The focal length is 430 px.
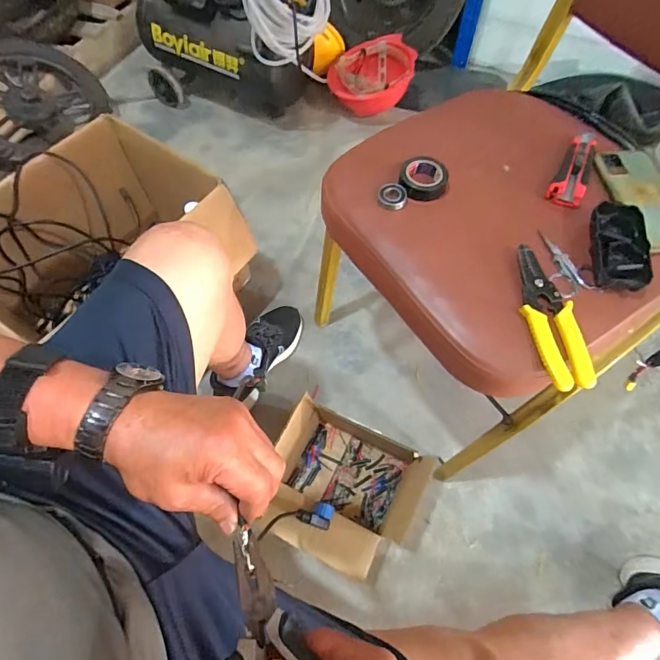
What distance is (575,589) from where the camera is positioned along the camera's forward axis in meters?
0.710

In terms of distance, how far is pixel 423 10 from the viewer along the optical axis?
1.231 meters

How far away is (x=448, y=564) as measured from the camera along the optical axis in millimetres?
736

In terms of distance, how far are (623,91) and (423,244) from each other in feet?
3.458

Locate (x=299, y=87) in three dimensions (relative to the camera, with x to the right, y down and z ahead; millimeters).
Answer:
(-79, -628, 1100)

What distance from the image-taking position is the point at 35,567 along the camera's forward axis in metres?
0.227

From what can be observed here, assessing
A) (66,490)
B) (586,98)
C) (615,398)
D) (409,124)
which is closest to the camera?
(66,490)

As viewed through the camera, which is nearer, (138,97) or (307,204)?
(307,204)

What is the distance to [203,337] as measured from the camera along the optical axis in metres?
0.492

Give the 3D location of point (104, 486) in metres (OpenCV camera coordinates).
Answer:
(-0.200, 0.139, 0.378)

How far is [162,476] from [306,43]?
1.100m

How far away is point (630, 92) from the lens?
3.680 feet

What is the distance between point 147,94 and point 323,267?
2.976ft

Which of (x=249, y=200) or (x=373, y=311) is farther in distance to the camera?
(x=249, y=200)

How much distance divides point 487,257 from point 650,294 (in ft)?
0.557

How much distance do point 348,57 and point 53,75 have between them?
2.719 ft

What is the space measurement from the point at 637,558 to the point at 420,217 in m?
0.667

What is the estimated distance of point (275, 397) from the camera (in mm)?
861

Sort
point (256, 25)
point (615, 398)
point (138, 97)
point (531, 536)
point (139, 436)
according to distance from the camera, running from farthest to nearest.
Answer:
point (138, 97) > point (256, 25) > point (615, 398) > point (531, 536) > point (139, 436)

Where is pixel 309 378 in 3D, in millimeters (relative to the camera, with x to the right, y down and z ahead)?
(-43, 103, 896)

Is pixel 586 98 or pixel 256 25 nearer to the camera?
pixel 256 25

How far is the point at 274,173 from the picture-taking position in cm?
114.8

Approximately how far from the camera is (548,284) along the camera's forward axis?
448 millimetres
